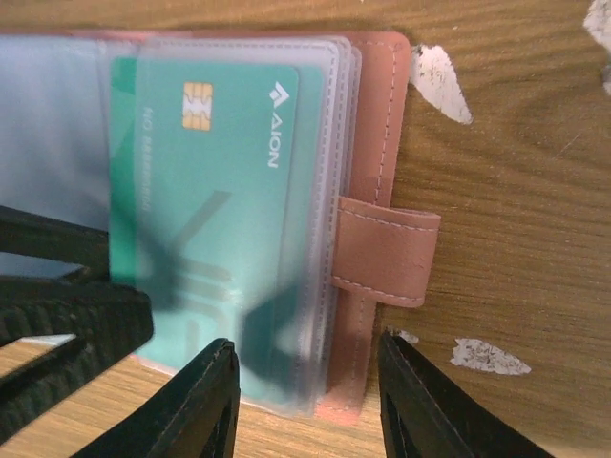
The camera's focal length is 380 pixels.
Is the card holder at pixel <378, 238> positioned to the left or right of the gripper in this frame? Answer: Right.
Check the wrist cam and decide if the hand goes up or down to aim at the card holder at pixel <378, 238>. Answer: Up.
